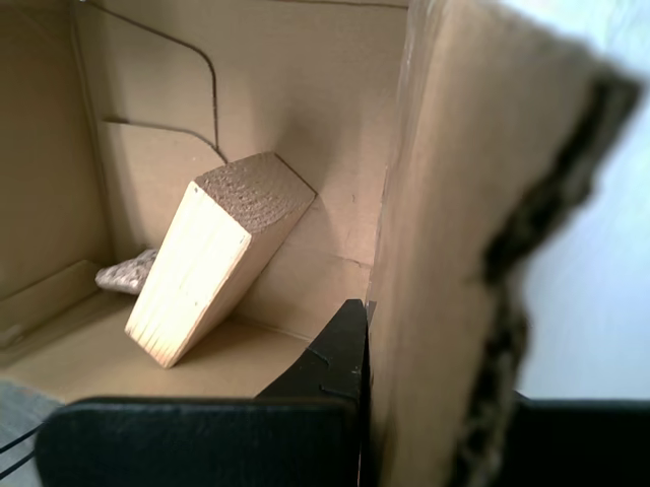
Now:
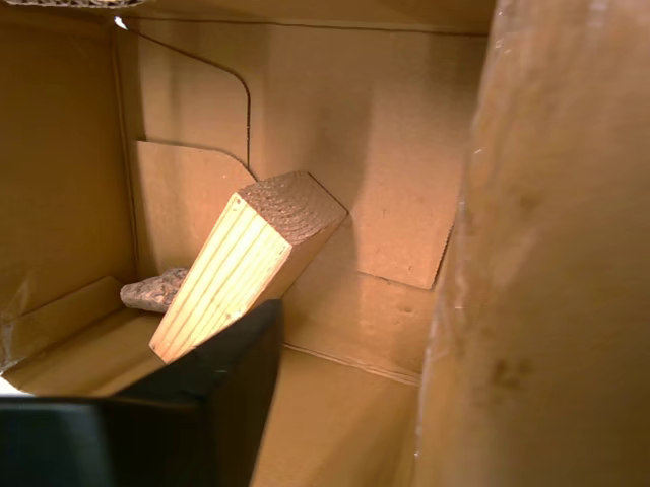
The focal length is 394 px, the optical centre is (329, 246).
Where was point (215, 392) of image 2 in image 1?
on the gripper
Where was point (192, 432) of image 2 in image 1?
on the gripper
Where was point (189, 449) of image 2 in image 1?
on the gripper
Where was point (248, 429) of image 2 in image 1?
on the gripper
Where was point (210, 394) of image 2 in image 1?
on the gripper
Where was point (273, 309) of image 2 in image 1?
on the gripper
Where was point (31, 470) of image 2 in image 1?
on the gripper
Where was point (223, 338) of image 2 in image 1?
on the gripper
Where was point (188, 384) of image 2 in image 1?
on the gripper
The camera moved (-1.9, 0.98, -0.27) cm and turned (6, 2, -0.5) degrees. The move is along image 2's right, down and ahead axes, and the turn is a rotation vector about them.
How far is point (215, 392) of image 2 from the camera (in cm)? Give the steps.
Same point in image 1: it moves with the camera, so can't triangulate
Depth ≈ 5.8 cm
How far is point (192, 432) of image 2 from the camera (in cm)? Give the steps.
Same point in image 1: it moves with the camera, so can't triangulate
Depth ≈ 4.9 cm
